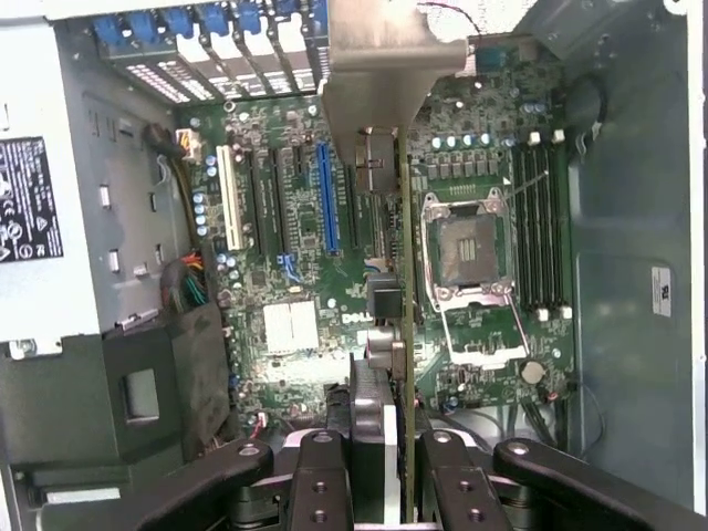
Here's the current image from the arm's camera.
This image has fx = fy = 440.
1. Give me the depth of the surface at (528, 180). Answer in centimeters.
36.9 centimeters
2. In terms of distance to the camera, which is greater: the surface at (169, 210) or the surface at (644, 39)?
The surface at (169, 210)
3. Where in the image do you see the green motherboard, and how far from the camera (in centimeters)?
(331, 290), 38.1 centimeters
4. What's the range from the camera to the processor socket in centimeters?
37.6 centimeters
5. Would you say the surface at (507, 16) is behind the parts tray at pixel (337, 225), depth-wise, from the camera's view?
Parts tray not visible
